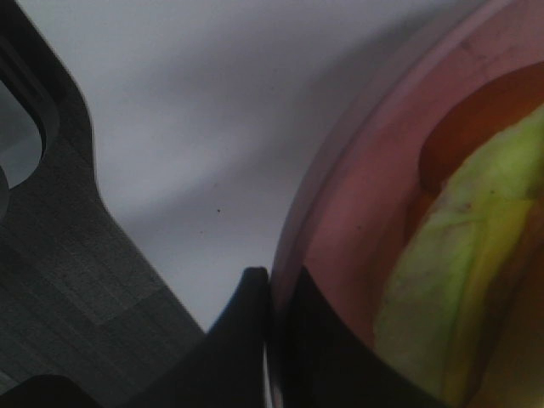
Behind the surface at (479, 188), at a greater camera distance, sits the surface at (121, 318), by 99 centimeters.
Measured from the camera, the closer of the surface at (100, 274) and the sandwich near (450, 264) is the sandwich near (450, 264).
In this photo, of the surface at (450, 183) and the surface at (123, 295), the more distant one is the surface at (123, 295).
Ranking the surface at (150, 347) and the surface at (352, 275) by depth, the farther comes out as the surface at (150, 347).
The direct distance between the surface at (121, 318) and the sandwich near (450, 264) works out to 112 centimeters.
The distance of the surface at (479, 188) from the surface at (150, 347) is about 119 centimeters.
